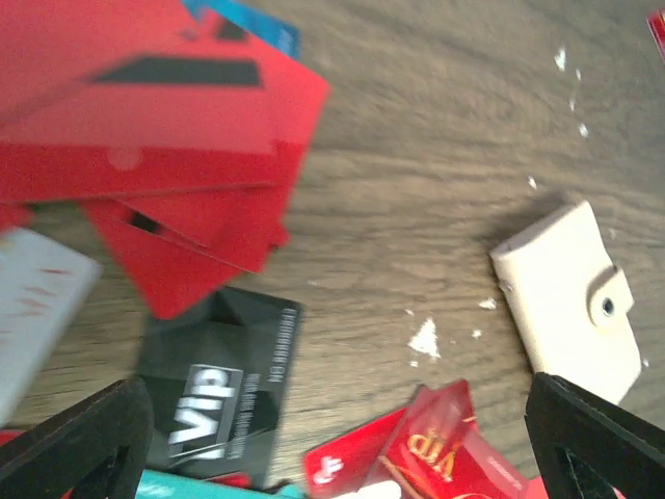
Find the red card seen at (338, 465) in the image. Is the black card seen at (213, 364) to the right or left of it? Answer: left
In terms of width, is the black card seen at (213, 364) larger than 10 centimeters? Answer: No.
The red card seen at (338, 465) stays where it is. Does the black card seen at (213, 364) need to move up or down in the image to get there? Answer: down
which direction does the card holder seen at (568, 296) need to be dragged to reach the black card seen at (213, 364), right or left? Answer: left
